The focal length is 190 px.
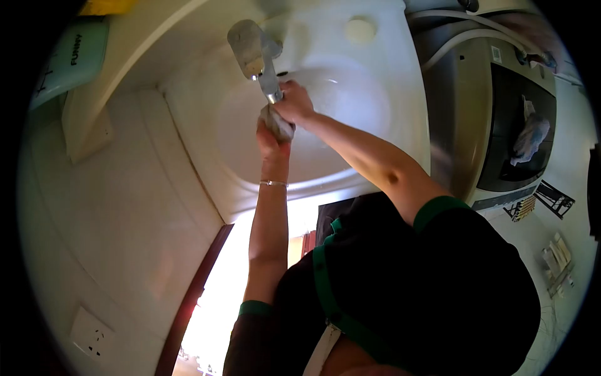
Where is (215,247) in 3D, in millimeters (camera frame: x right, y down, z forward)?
(-263, 152, 476)

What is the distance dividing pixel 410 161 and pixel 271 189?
0.267 m

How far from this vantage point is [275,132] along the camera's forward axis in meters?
0.399

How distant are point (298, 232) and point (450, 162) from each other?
1.427 metres

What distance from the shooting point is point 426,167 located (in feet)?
1.365

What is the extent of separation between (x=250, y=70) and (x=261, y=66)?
14mm

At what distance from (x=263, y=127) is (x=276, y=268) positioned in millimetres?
288

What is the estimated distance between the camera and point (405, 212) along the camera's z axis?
0.253 metres

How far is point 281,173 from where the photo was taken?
0.400 meters

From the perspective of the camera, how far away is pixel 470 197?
0.375 m

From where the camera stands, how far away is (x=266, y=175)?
0.393 metres

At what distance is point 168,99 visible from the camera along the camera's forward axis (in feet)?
1.136

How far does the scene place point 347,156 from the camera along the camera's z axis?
33.9cm

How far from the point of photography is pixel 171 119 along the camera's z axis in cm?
37.2

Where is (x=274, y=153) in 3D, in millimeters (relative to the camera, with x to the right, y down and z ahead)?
(-72, -81, 392)

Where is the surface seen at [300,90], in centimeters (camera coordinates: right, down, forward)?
(-2.0, -22.6, 38.5)
